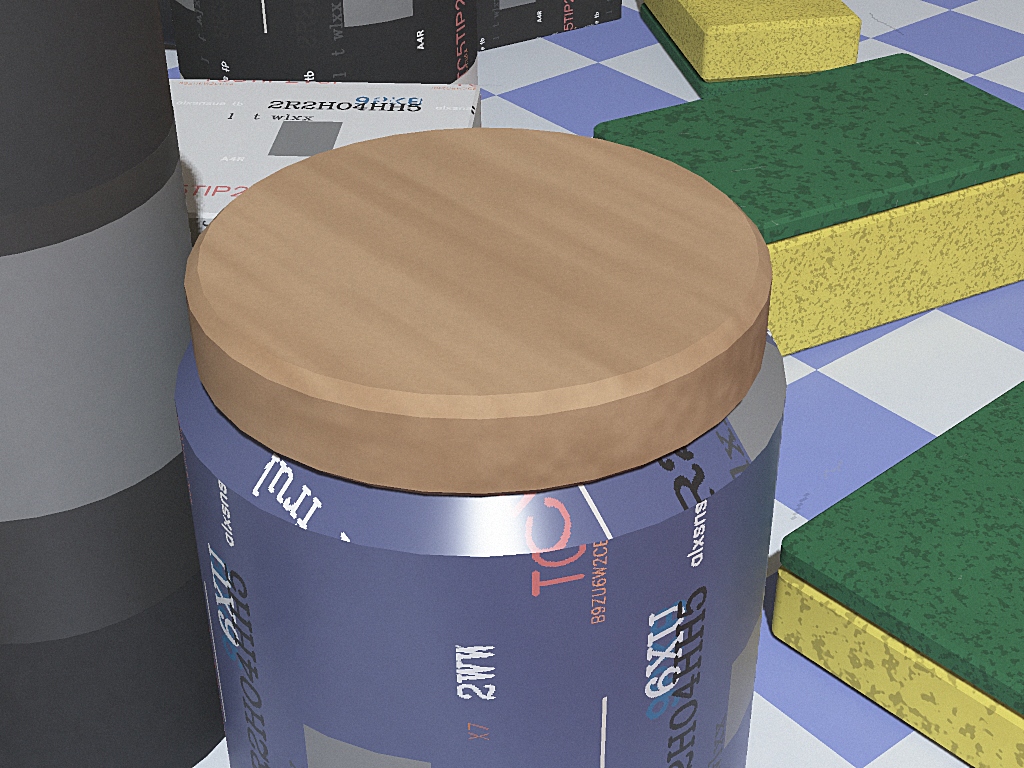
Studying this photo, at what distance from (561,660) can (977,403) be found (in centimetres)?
20.5

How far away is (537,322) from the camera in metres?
0.20

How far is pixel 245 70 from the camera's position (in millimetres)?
420

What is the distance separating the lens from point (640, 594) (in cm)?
20.1

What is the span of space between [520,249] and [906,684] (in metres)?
0.12

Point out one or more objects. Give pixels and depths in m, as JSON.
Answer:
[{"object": "sponge", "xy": [752, 39], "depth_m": 0.519}]

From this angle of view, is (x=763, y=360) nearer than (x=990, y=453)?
Yes

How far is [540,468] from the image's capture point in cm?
18.8

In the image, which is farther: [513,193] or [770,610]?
[770,610]

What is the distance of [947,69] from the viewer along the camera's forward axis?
55.1 centimetres

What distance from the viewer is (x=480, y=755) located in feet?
0.69

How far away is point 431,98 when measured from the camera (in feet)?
1.14

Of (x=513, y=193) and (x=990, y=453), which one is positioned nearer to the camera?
(x=513, y=193)

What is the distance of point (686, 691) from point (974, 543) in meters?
0.10

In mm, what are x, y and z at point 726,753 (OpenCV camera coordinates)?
(33, 57, 238)

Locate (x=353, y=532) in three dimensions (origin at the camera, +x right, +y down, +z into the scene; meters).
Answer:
(-0.020, 0.018, 0.193)

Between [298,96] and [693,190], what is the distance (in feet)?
0.48

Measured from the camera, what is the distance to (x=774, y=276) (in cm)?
37.4
